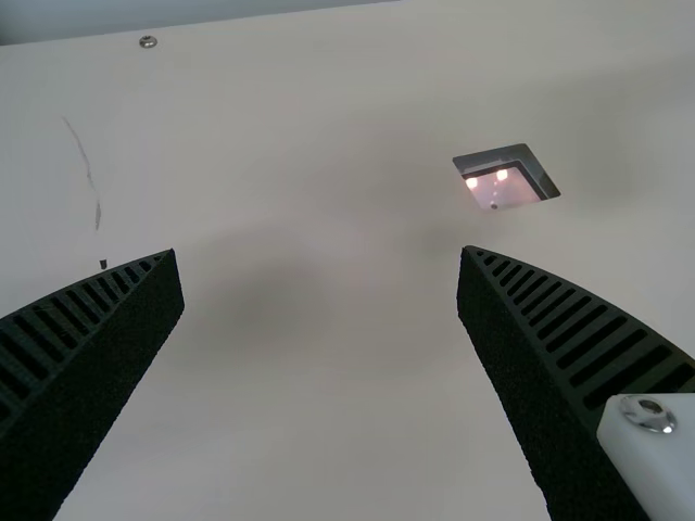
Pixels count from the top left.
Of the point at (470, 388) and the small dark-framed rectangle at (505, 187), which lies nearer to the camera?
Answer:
point at (470, 388)
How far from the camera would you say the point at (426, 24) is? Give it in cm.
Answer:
38.0
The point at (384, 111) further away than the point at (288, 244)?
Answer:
Yep.
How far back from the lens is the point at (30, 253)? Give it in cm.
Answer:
23.8
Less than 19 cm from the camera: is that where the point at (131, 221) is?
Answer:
Nope.
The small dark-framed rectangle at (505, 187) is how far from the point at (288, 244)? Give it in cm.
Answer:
15.2
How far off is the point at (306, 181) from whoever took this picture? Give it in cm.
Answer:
27.7
